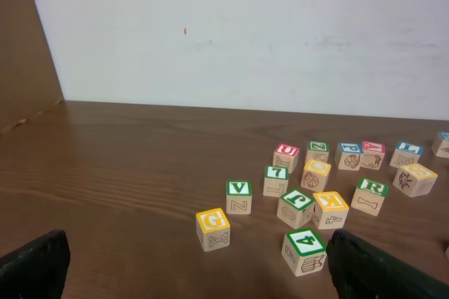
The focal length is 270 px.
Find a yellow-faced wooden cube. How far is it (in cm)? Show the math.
Pixel: (414, 179)
Endpoints: (406, 194), (422, 166)
Span in the image = √((422 - 406)² + (194 - 166)²) = 32 px
Physical span ≈ 4.2 cm
Distance = focal length × physical span / span in the image = 270 × 4.2 / 32 = 35.4 cm
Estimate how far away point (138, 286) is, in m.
0.262
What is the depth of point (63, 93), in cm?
72.8
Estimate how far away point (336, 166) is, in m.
0.413
